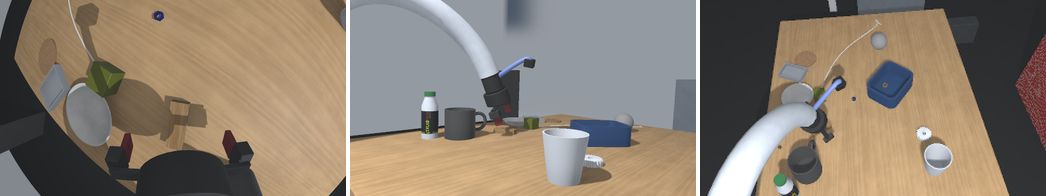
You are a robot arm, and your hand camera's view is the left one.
> The tray is on the left or the right of the end effector?
Left
> If we only count the gripper's forward direction, how far is the nut from the fingertips? A rough figure will do.
Approximately 10 centimeters
> How far is it, along the gripper's heading, from the fingertips to the block at 177,124? A rough figure will do.
Approximately 4 centimeters
> Exercise: find the lateral displacement from the fingertips to the coaster. A rough figure will do.
28 centimeters left
> What's the forward offset of the bowl from the fingertips along the tool axis? A rough figure will do.
Approximately 8 centimeters
